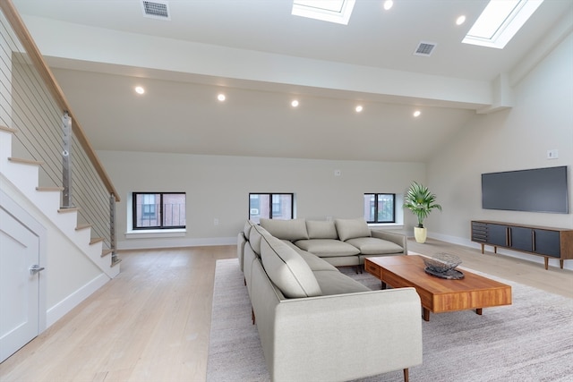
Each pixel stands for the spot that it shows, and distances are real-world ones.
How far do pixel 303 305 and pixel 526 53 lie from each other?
5.73 metres

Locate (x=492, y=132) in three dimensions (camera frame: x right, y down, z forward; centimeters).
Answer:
(423, -119, 480)

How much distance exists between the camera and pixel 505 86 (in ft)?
14.1

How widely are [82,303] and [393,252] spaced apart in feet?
12.5

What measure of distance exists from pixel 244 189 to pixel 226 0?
3.51 m

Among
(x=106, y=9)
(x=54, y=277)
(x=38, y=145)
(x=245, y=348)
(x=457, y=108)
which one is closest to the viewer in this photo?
(x=245, y=348)

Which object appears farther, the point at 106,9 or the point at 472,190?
the point at 472,190

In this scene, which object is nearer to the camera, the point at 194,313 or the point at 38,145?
the point at 194,313

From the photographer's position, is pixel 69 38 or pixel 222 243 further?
pixel 222 243

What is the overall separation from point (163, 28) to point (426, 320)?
4.32m

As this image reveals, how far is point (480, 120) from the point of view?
504 centimetres

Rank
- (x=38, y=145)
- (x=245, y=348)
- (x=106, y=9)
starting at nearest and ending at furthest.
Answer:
(x=245, y=348) < (x=106, y=9) < (x=38, y=145)

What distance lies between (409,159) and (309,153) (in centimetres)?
282

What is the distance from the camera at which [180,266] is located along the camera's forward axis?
3.78 m

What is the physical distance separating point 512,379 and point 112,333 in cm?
289

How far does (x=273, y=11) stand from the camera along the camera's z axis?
2.84 m

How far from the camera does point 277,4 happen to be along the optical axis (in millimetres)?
2779

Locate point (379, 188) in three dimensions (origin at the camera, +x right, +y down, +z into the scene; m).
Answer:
(2.46, -0.07, 6.23)

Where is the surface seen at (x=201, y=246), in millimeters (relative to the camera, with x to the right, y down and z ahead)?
(-1857, 1219, 5141)

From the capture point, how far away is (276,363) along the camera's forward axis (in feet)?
3.73

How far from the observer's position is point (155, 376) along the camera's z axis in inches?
58.0

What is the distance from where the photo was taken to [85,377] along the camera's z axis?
147 cm

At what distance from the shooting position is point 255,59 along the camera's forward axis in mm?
3289
